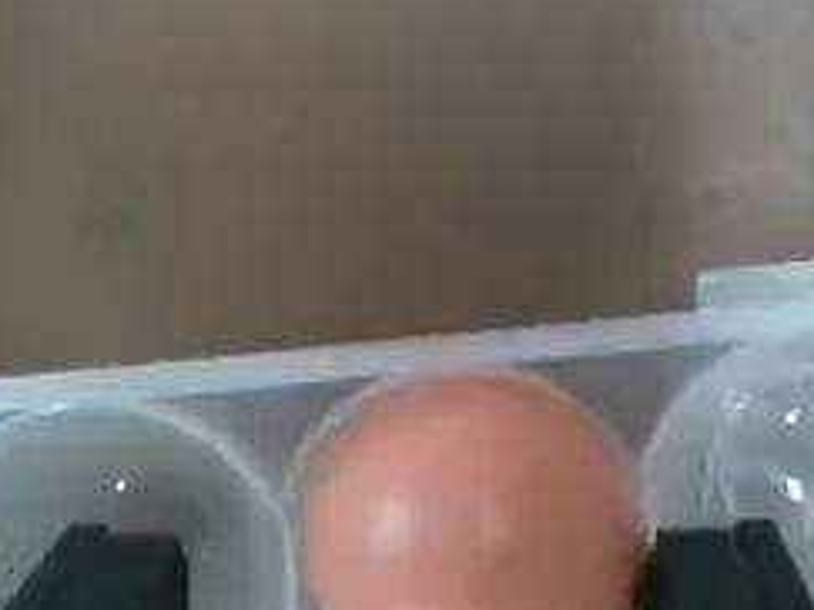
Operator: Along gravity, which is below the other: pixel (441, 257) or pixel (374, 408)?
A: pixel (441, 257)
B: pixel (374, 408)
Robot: A: pixel (441, 257)
